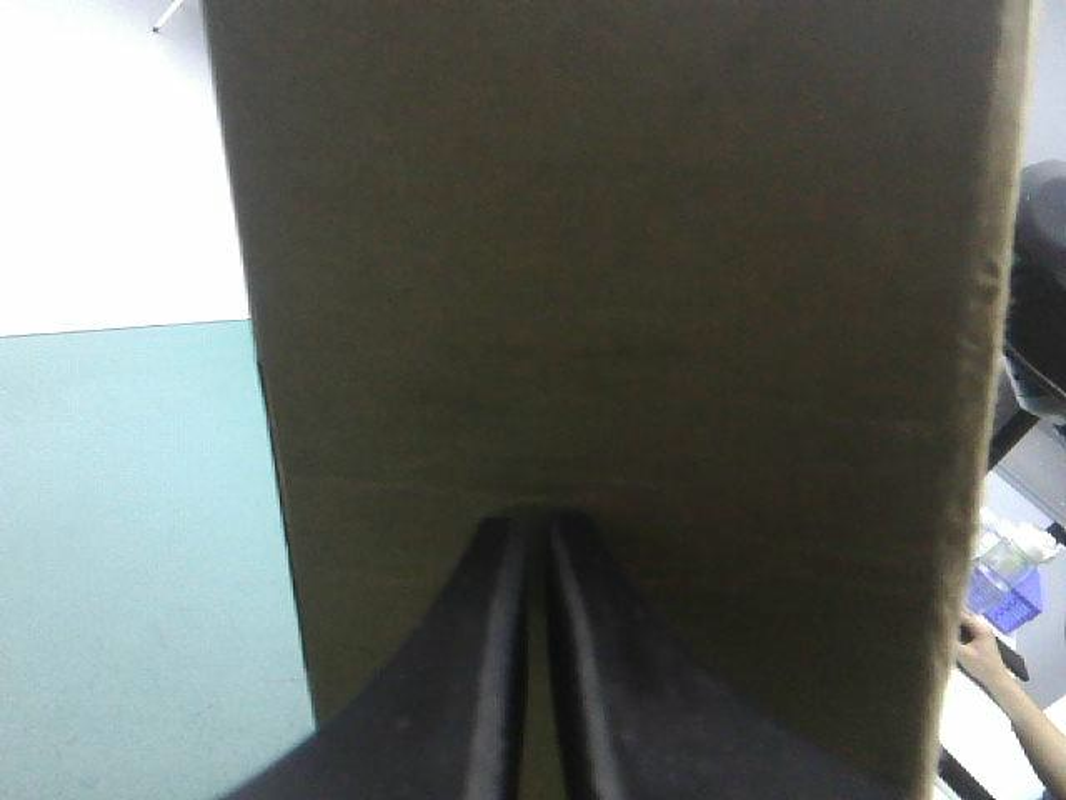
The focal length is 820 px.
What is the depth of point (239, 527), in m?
0.598
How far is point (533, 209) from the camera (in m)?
0.105
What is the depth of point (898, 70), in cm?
9.1
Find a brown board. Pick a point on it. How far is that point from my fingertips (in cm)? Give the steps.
Where the fingertips would meet: at (537, 575), depth ≈ 12.0 cm
Brown board: at (617, 284), depth ≈ 10.5 cm
Ahead = object depth − fingertip depth = 10.5 − 12.0 = -1.5 cm
Right of the fingertips ≈ 1.0 cm
Down from the fingertips ≈ -4.1 cm
Straight-line distance = √(ahead² + right² + down²) = √((-1.5)² + 1.0² + (-4.1)²) = 4.5 cm
